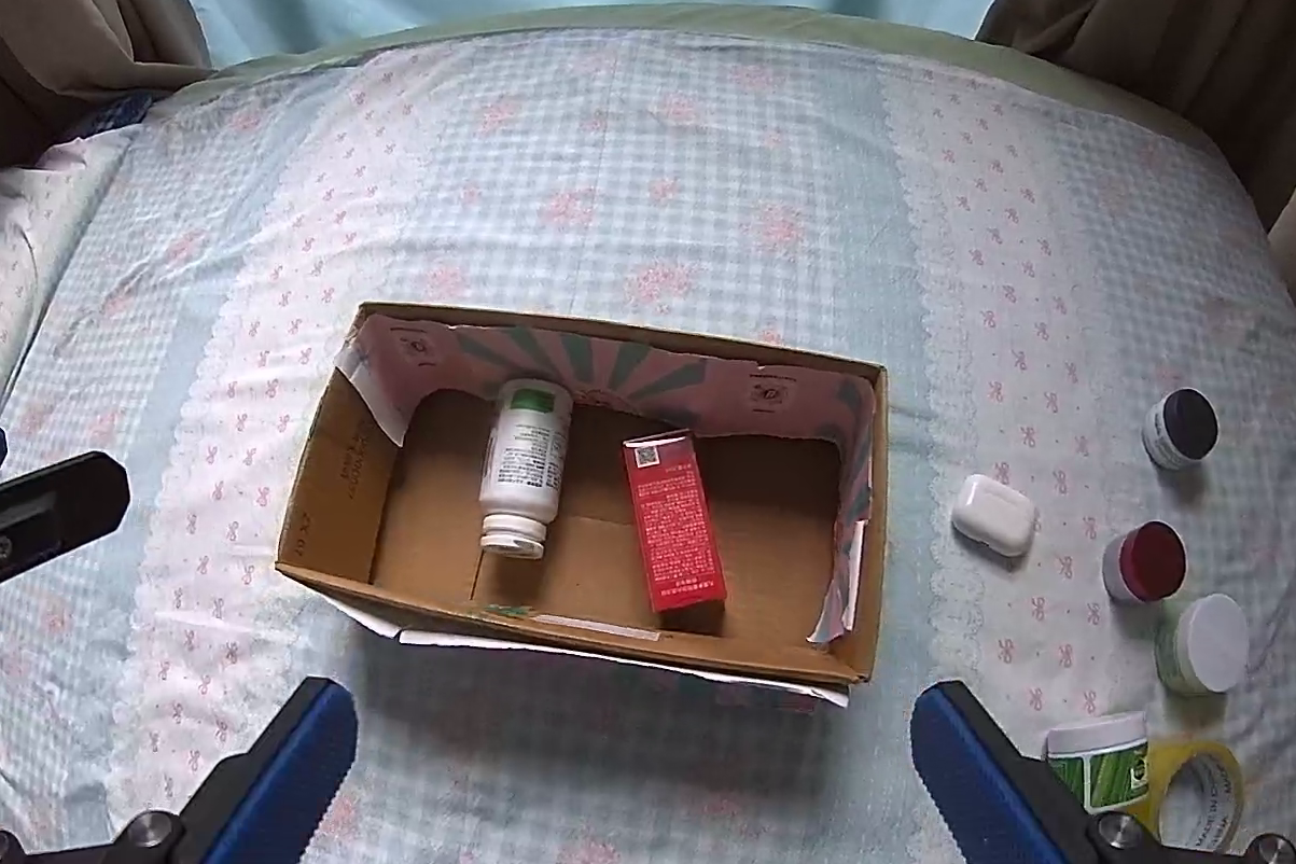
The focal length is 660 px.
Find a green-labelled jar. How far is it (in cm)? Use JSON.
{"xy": [1101, 767], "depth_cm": 27.7}
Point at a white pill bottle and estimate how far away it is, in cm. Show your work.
Position in the image: (524, 462)
Endpoints: (511, 557), (534, 380)
Span in pixels = sqrt((534 - 511)**2 + (557 - 380)**2) = 178 px
Physical span ~ 10.8 cm
Distance from the camera = focal length * physical span / span in pixels = 660 * 10.8 / 178 = 40.0 cm
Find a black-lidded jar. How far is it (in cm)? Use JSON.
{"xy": [1180, 428], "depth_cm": 34.1}
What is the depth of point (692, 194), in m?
0.48
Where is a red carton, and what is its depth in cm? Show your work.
Position in the image: (672, 523)
Endpoints: (657, 435), (689, 605)
Span in pixels = sqrt((689 - 657)**2 + (605 - 435)**2) = 173 px
Physical span ~ 10.0 cm
Distance from the camera = focal length * physical span / span in pixels = 660 * 10.0 / 173 = 38.2 cm
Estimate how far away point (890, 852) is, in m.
0.33
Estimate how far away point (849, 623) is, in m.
0.30
